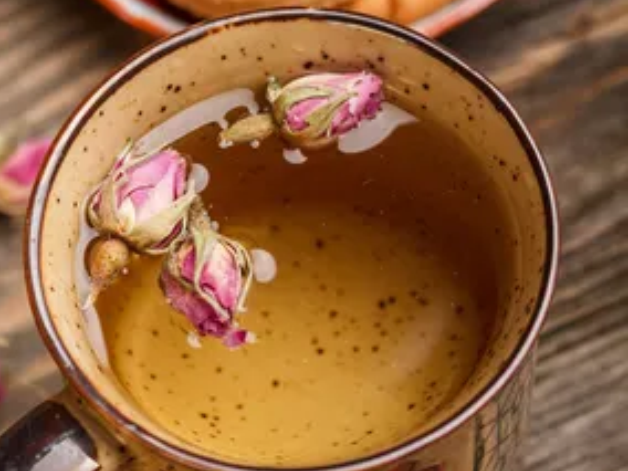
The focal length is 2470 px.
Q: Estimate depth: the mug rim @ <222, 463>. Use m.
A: 0.377m
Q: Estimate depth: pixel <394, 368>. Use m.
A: 0.417m
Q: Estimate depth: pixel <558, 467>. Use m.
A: 0.458m
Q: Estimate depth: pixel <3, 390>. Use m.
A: 0.469m
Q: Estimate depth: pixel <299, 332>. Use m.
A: 0.424m
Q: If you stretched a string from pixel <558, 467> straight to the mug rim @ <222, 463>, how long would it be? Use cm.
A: 10.3cm
